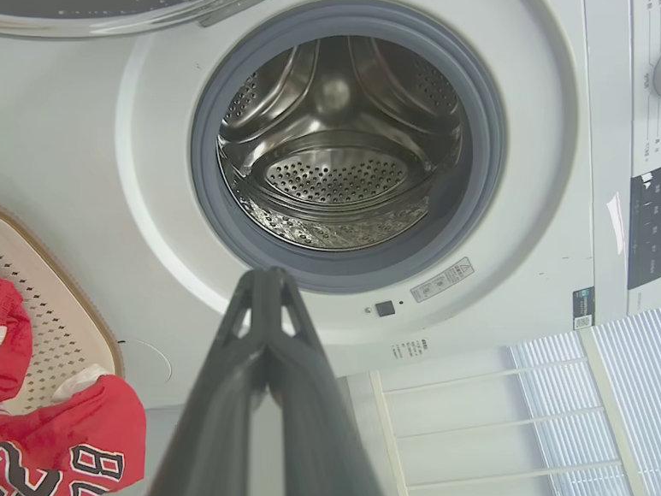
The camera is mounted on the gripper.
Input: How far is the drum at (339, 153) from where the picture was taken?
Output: ~85.4 centimeters.
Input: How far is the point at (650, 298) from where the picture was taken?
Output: ~56.5 centimeters.
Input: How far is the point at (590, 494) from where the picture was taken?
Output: ~168.6 centimeters.
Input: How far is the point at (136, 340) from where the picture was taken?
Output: ~60.4 centimeters.
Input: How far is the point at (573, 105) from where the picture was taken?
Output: ~42.9 centimeters.
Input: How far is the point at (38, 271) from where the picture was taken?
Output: ~45.4 centimeters.
